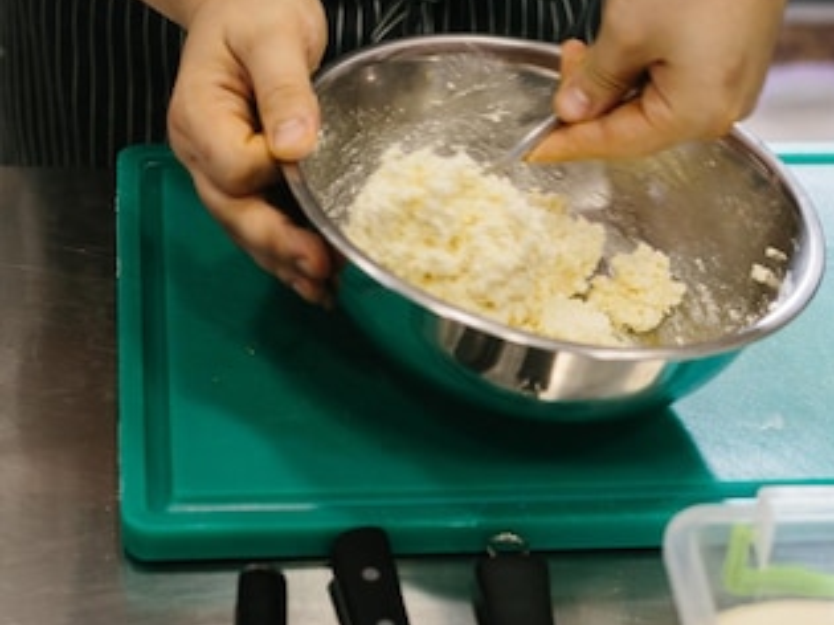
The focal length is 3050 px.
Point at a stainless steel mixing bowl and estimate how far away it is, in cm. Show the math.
Position in the image: (634, 202)
Opposite edges: (316, 149), (798, 313)
Span in the image = √((798 − 316)² + (313 − 149)²) = 509 px
True span ≈ 24.0 cm
Distance from the camera = focal length × true span / span in the image = 3050 × 24.0 / 509 = 143.8 cm
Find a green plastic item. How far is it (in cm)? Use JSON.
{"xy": [451, 472], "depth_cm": 134.9}
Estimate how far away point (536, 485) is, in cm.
134.9
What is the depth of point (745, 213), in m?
1.444
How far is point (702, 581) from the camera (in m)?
1.236
